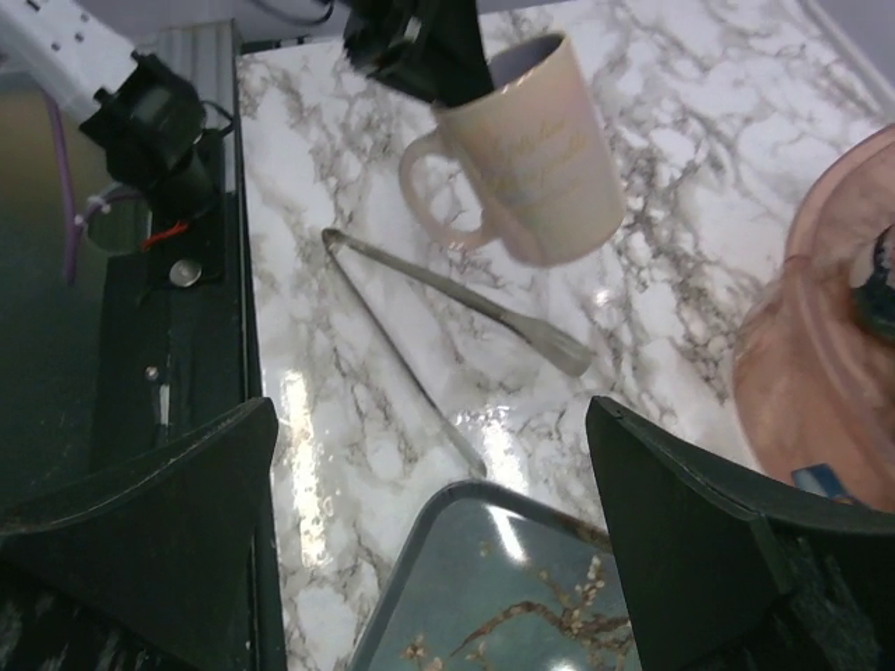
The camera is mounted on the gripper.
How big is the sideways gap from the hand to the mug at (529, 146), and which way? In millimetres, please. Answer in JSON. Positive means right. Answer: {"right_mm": 49}
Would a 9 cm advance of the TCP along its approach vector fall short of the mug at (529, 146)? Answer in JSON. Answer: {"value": true}
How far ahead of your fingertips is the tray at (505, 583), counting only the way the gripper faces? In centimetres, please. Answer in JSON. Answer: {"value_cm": 3.8}
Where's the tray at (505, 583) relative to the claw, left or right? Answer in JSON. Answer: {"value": "right"}
